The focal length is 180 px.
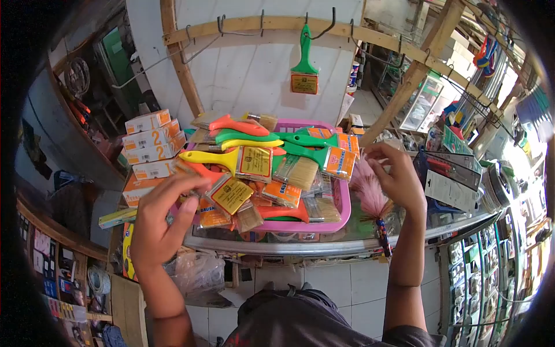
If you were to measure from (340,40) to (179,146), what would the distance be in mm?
626

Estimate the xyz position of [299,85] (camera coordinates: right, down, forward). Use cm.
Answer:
(3.2, -24.4, 42.8)

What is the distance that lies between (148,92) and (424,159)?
109.3 centimetres

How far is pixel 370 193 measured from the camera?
19.27 inches

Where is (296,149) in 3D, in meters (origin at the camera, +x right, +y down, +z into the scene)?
(0.021, -0.062, 0.394)

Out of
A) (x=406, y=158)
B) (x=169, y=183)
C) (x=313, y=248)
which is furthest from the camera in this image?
(x=313, y=248)

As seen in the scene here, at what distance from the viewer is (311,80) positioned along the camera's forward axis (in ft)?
1.35

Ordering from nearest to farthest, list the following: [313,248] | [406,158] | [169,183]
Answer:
1. [169,183]
2. [406,158]
3. [313,248]

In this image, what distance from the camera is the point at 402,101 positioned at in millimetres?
487

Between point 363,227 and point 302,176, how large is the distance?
15.83 inches

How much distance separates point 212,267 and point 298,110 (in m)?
0.68

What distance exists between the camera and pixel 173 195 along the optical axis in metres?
0.16

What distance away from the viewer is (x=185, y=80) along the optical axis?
1.405 feet

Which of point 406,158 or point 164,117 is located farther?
point 164,117

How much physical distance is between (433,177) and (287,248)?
525 millimetres

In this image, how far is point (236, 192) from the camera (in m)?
0.32

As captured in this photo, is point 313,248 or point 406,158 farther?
point 313,248

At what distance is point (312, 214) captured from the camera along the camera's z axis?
33.7 cm

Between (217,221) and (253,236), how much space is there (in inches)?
12.03

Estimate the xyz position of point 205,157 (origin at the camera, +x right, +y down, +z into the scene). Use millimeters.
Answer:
(-163, -40, 329)

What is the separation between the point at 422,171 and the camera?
54.2cm

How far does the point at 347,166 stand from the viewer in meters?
0.38

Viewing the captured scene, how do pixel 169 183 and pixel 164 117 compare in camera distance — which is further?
pixel 164 117
